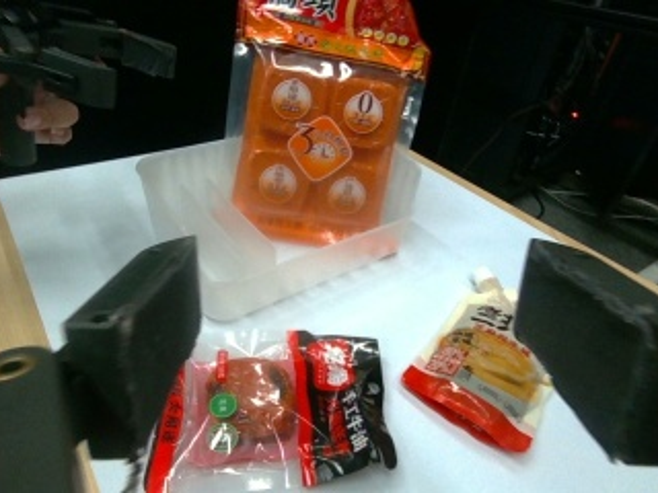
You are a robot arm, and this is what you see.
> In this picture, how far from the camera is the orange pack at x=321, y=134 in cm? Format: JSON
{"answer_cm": 42.1}
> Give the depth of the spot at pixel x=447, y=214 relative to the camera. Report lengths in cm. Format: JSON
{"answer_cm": 53.9}
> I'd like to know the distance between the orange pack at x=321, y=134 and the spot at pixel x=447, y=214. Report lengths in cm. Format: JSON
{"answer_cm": 20.0}
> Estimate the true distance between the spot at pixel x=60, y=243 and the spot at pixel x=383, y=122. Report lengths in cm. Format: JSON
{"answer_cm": 32.9}
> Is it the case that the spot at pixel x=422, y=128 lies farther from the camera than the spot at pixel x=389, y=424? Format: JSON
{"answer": true}
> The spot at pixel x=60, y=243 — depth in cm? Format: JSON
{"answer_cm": 41.7}
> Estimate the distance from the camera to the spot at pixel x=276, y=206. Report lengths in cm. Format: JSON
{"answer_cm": 43.7}
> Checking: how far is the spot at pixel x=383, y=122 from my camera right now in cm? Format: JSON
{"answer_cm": 42.6}
